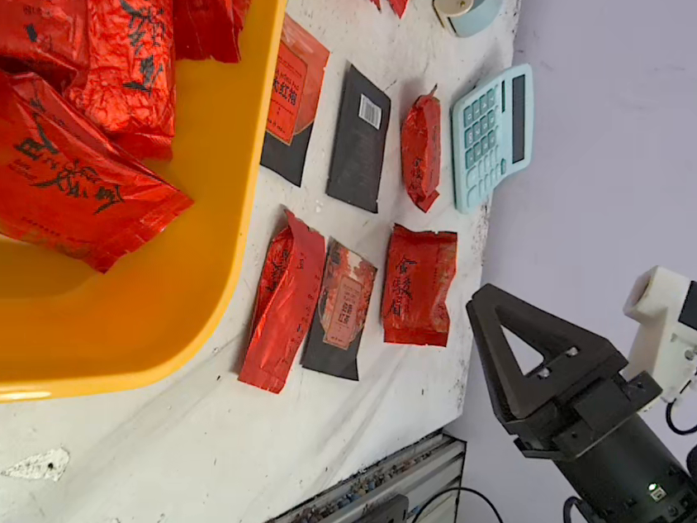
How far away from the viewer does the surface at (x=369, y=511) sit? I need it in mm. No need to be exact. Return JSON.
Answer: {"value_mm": 539}
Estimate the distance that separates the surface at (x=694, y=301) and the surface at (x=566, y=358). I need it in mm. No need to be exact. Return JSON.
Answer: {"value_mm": 90}
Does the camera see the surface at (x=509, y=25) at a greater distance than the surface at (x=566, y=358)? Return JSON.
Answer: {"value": true}
